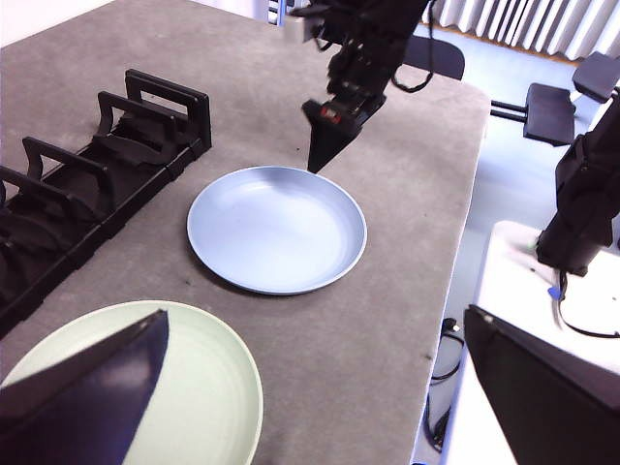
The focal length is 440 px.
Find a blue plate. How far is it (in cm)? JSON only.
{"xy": [277, 227], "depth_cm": 52.0}
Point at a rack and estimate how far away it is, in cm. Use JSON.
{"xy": [98, 184], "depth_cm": 46.0}
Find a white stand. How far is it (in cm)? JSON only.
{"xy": [513, 291], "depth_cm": 49.5}
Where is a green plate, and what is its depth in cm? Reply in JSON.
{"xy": [183, 388], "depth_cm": 37.3}
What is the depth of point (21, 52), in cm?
71.9
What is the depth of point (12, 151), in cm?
55.3
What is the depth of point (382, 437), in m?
0.368
